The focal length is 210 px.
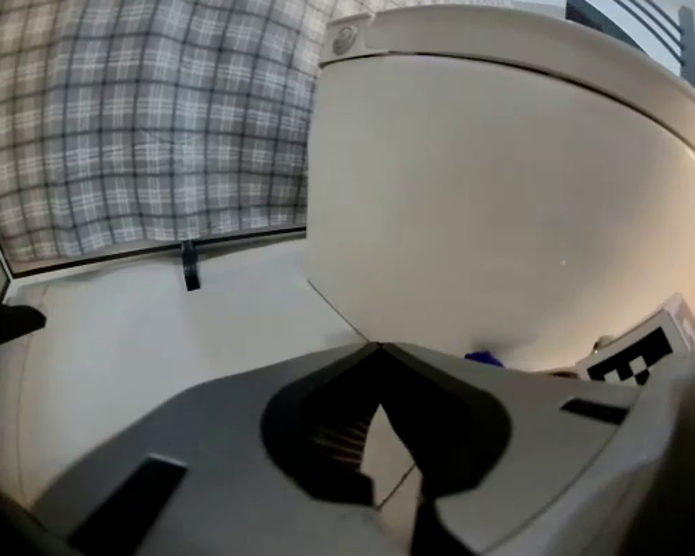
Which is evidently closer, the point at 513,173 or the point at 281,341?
the point at 513,173

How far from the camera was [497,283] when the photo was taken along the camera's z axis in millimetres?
181

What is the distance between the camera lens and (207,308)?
13.88 inches

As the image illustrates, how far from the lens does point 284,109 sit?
13.90 inches

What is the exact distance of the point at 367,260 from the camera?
302 millimetres

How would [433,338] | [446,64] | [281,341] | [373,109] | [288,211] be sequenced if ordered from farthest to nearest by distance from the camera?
[288,211]
[281,341]
[433,338]
[373,109]
[446,64]

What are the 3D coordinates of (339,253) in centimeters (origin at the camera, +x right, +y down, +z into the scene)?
(-1.3, -4.1, 34.3)

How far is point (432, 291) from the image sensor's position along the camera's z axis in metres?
0.242

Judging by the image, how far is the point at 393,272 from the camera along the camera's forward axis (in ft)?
0.898

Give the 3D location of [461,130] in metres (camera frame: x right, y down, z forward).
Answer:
(0.104, -0.135, 0.146)

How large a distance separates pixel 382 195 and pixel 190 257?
1.278 feet

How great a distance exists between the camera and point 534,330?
0.167m

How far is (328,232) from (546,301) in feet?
1.029

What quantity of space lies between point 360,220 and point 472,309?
18.5 centimetres

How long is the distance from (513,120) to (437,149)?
0.252 ft

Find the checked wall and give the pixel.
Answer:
(155, 76)

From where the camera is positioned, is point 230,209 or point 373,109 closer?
point 373,109

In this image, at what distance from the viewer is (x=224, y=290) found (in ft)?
1.291
